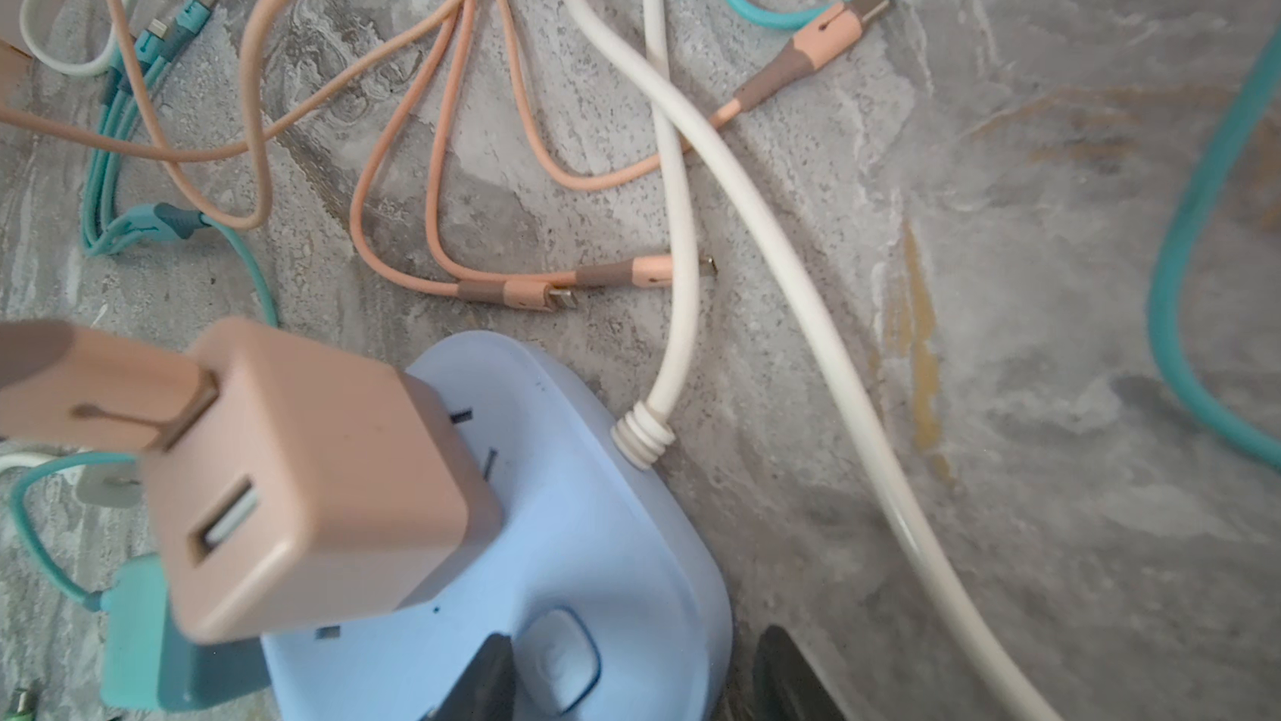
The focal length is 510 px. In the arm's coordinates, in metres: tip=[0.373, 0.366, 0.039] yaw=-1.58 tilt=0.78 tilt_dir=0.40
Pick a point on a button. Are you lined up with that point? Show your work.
Button: at (554, 650)
Going straight down, the gripper lands at: (616, 660)
Gap right in the picture ≈ -0.011 m
Gap up in the picture ≈ 0.002 m
Picture right, in the arm's axes = (cos(yaw), sin(yaw)) = (cos(-1.58), sin(-1.58)) = (-0.009, -1.000)
Picture up, in the arm's axes = (-sin(yaw), cos(yaw)) = (1.000, -0.009)
Move = gap right * picture right + gap up * picture up = -0.011 * (-0.009, -1.000) + 0.002 * (1.000, -0.009) = (0.002, 0.011) m
Target = tip + move = (0.373, 0.366) + (0.002, 0.011) = (0.375, 0.377) m
Length of the move = sqrt(0.002^2 + 0.011^2) = 0.011 m
Lined up (within 0.02 m)? 0.011 < 0.02, so yes
